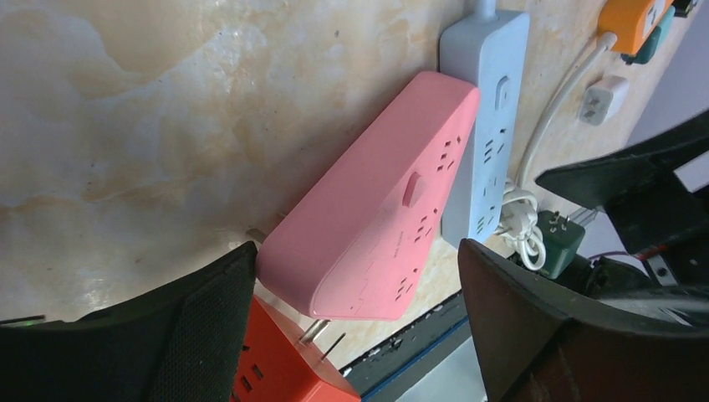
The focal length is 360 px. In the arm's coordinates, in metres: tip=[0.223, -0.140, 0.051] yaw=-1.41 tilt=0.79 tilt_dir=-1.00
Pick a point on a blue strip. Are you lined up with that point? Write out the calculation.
Blue strip: pixel (387, 381)
Going straight down, the gripper lands at: (360, 247)
Offset right in the picture ≈ 0.080 m
Offset up in the picture ≈ -0.252 m
Picture right, in the arm's axes = (cos(yaw), sin(yaw)) = (cos(-1.41), sin(-1.41)) = (0.160, -0.987)
Picture up, in the arm's axes = (-sin(yaw), cos(yaw)) = (0.987, 0.160)
Move = offset right · picture right + offset up · picture up = 0.080 · (0.160, -0.987) + (-0.252) · (0.987, 0.160) = (-0.236, -0.119) m
New position = tip + move = (0.223, -0.140) + (-0.236, -0.119) = (-0.013, -0.259) m
Length of the move = √((-0.236)² + (-0.119)²) = 0.264 m
Lined up (within 0.02 m)? 0.264 ≥ 0.02, so no
